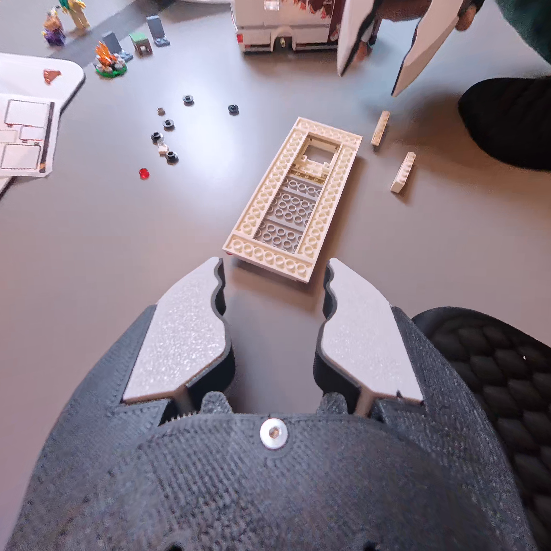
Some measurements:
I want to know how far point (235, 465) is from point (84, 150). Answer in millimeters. 277
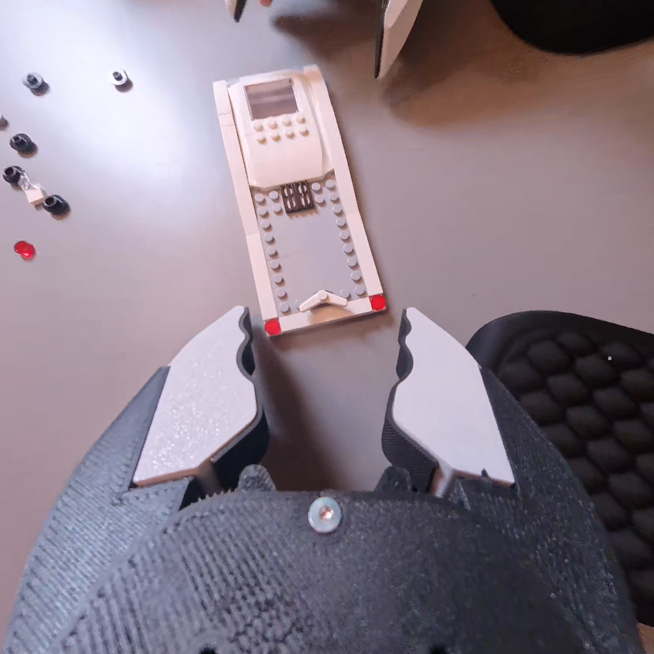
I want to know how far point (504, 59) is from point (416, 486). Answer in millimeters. 265
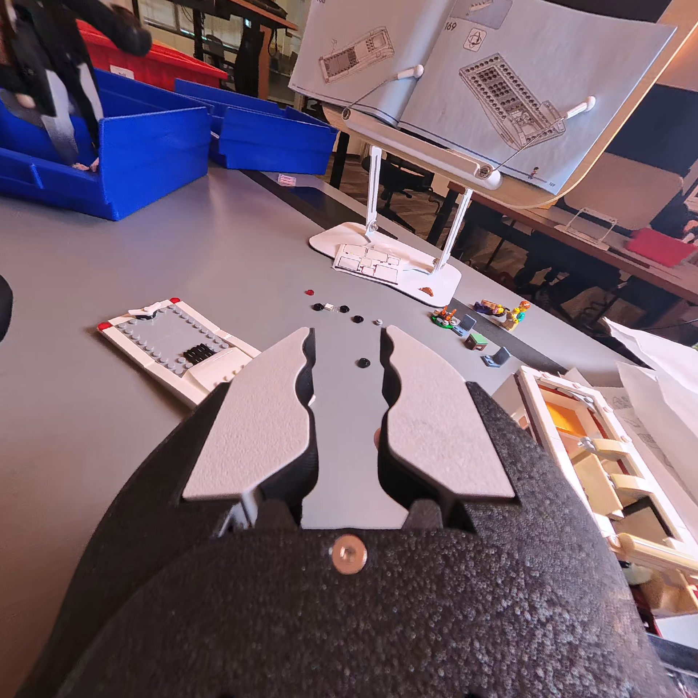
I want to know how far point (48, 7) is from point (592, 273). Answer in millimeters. 1736
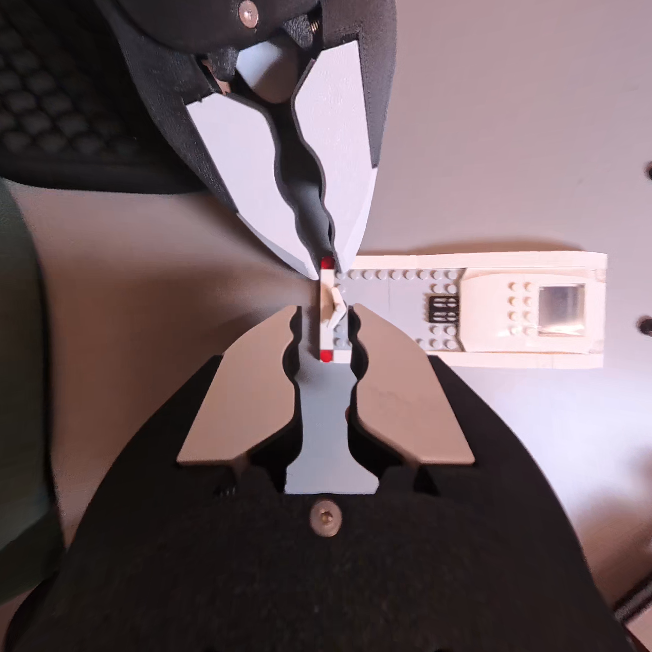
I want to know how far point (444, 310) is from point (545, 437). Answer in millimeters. 100
